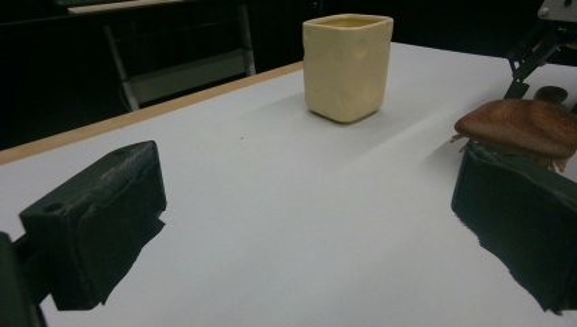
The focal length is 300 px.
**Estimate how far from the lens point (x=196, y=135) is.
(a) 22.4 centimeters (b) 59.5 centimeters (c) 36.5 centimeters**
c

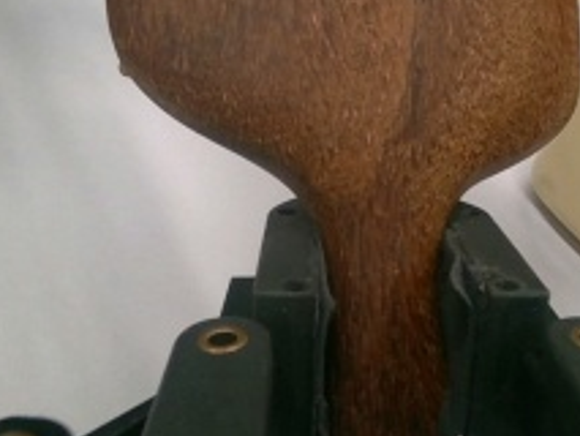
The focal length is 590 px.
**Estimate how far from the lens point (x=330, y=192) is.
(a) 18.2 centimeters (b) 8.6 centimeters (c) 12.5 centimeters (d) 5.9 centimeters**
b

